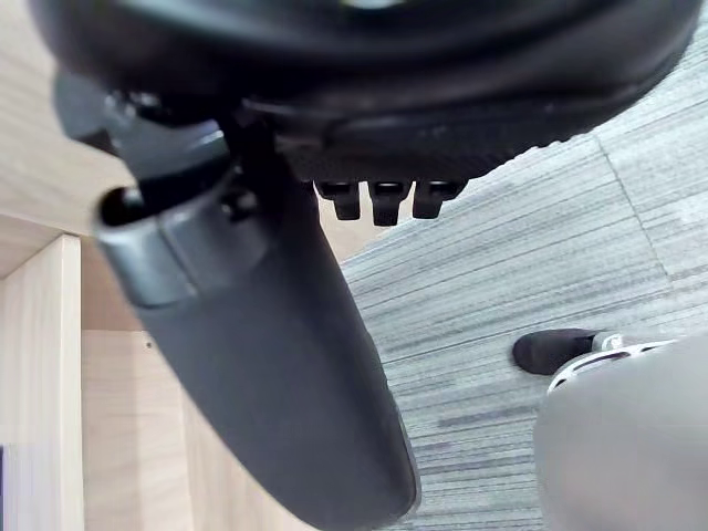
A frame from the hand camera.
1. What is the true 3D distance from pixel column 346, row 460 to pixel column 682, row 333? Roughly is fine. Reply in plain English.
That's roughly 60 centimetres.
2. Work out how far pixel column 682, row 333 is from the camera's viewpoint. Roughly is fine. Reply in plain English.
47 centimetres or so.
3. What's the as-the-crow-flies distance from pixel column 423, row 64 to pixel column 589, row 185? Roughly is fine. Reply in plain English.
Straight line: 64 centimetres.
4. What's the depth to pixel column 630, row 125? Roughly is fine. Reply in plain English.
The camera is 54 centimetres from pixel column 630, row 125.
